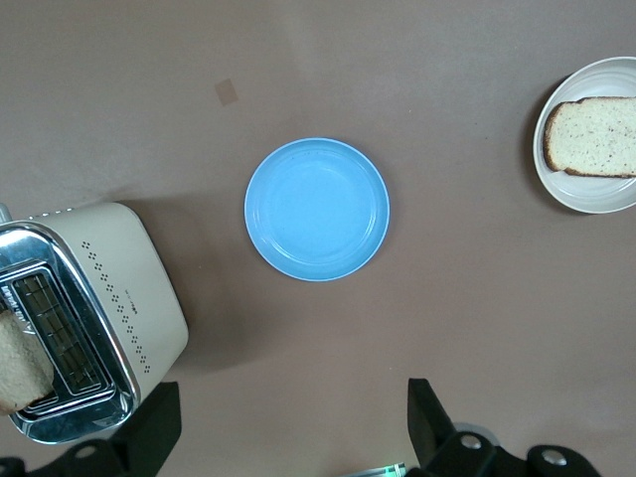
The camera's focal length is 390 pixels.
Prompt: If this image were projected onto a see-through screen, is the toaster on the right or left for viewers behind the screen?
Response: right

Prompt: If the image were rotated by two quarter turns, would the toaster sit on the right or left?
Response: right

